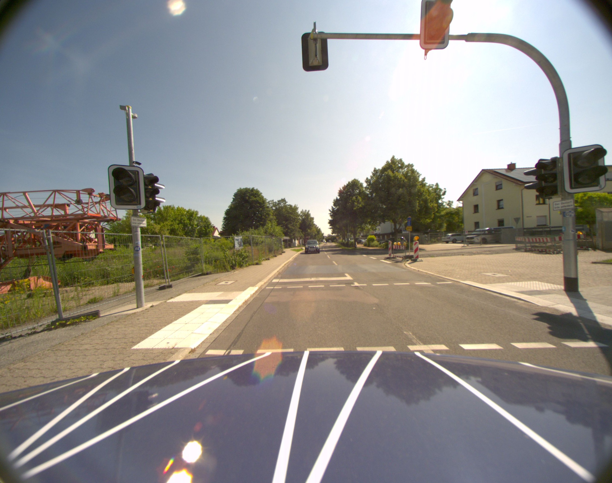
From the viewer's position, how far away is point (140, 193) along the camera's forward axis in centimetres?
500

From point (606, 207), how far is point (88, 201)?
30765mm

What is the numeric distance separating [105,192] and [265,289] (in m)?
4.89

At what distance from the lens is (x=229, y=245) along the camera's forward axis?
790 inches

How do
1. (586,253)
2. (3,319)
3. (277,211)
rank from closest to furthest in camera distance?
(3,319), (586,253), (277,211)

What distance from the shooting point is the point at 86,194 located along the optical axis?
777 cm

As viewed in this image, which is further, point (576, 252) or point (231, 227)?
point (231, 227)

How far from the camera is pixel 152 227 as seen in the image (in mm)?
47281

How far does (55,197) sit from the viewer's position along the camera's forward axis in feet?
24.9

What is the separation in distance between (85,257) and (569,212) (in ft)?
101

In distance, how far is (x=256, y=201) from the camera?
47831 mm

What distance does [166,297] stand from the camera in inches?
276

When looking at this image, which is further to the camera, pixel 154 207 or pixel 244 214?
pixel 244 214

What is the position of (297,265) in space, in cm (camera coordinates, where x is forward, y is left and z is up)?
(1423, 63, -144)

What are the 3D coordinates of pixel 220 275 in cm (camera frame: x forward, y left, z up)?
(1156, 468, -168)

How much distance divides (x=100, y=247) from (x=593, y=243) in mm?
25544

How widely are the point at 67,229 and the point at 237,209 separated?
41079mm

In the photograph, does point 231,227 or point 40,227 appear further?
point 231,227

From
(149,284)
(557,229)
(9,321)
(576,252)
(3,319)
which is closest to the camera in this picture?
(9,321)

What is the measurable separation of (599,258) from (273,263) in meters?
17.7

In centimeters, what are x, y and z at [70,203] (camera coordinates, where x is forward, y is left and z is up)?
(789, 867, 147)

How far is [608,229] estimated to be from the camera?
12277 millimetres

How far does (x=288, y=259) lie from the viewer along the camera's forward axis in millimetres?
18929
